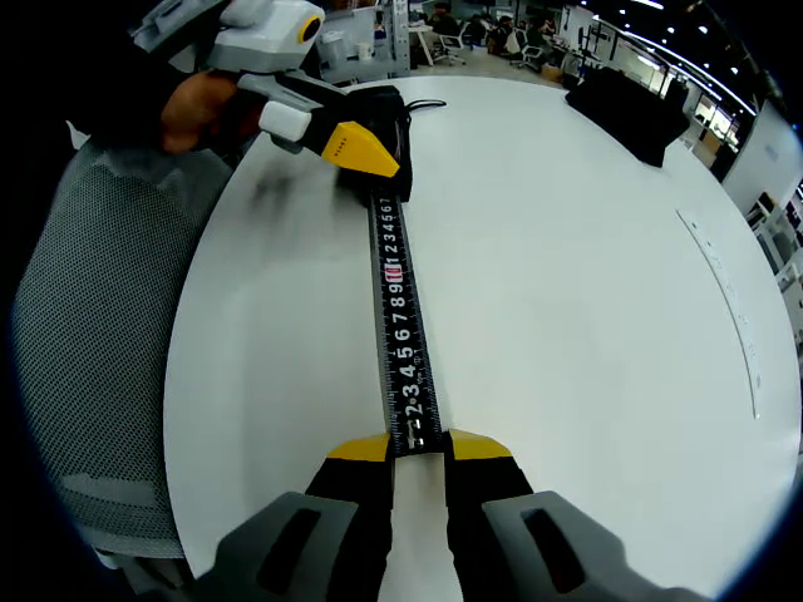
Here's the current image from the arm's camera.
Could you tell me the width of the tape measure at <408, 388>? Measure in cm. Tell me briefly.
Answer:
Around 2.4 cm, I'd say.
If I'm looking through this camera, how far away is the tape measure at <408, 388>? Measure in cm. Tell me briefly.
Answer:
Maybe 12.2 cm.
